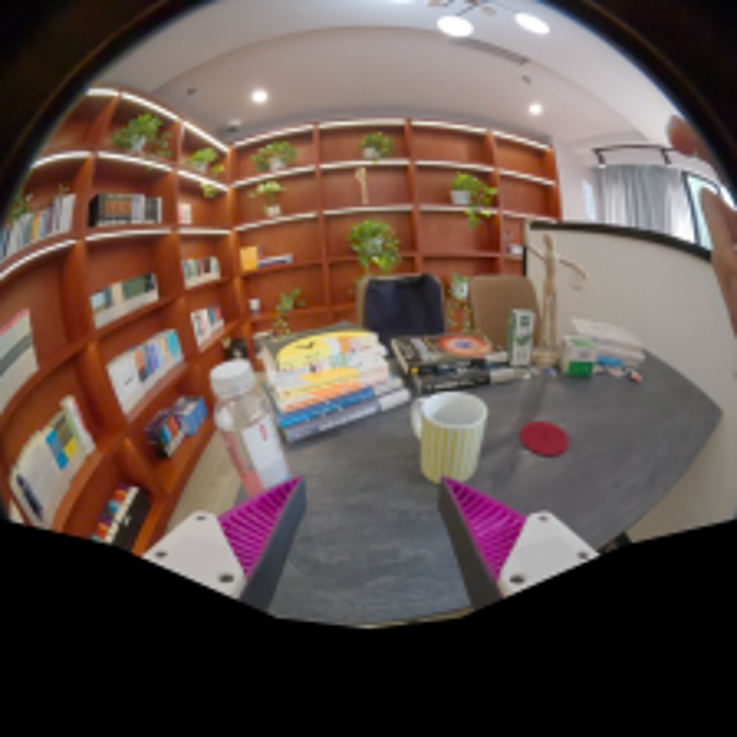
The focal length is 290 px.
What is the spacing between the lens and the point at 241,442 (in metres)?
0.256

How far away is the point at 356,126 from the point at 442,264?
148.6 cm

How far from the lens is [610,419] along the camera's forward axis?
0.356 meters

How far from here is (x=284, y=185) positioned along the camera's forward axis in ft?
6.669

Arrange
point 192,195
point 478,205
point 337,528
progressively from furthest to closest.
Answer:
point 478,205 > point 192,195 > point 337,528

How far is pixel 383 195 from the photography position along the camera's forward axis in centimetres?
211.8

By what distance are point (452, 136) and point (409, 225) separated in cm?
103.4

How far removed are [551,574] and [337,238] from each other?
2504 mm

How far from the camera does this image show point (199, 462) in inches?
56.63

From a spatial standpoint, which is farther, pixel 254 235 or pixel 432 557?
pixel 254 235

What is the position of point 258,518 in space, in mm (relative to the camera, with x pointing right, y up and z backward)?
(-47, -64, -103)

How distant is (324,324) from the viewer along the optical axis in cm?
253.3

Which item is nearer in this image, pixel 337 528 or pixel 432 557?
pixel 432 557

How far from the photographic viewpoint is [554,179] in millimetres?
1842

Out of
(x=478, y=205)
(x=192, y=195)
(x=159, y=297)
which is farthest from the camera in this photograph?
(x=478, y=205)

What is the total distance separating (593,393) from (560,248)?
0.939 metres

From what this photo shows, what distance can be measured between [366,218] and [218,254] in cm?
132.6

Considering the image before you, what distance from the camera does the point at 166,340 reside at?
1408 millimetres

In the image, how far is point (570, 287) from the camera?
3.352 ft

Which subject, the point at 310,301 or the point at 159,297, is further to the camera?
the point at 310,301

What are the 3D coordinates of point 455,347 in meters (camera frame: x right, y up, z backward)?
(0.179, 0.042, -0.587)

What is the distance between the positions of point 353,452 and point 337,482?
0.059 metres

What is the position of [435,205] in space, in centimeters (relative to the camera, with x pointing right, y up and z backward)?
(53.8, 132.4, -205.1)
